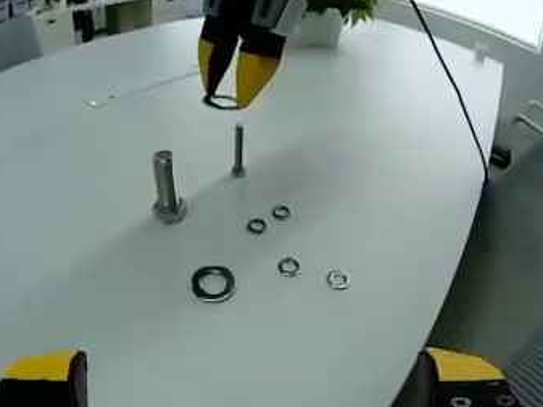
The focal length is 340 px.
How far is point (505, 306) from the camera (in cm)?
23.5
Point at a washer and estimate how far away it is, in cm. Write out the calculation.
Location: (203, 272)
Edges: (192, 283), (236, 283)
Size in pixels = 236 - 192 = 44 px
Physical size: about 3.5 cm
Depth = focal length * physical size / size in pixels = 340 * 3.5 / 44 = 27.0 cm
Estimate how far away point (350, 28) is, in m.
1.34
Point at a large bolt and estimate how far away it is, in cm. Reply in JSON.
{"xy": [168, 209], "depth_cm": 31.5}
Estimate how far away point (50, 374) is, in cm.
8.3
